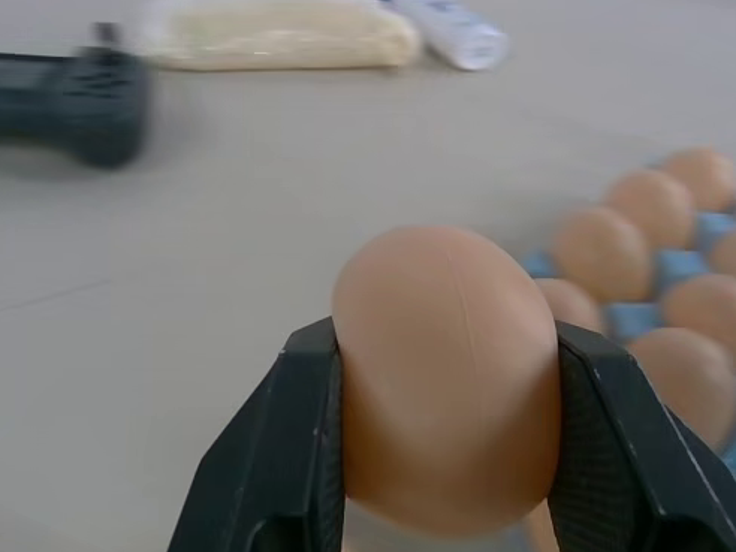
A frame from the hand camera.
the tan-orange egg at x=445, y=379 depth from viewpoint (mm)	79
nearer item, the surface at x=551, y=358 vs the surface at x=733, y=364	surface at x=551, y=358
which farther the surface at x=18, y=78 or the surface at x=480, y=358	surface at x=18, y=78
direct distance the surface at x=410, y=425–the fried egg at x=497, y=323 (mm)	not found
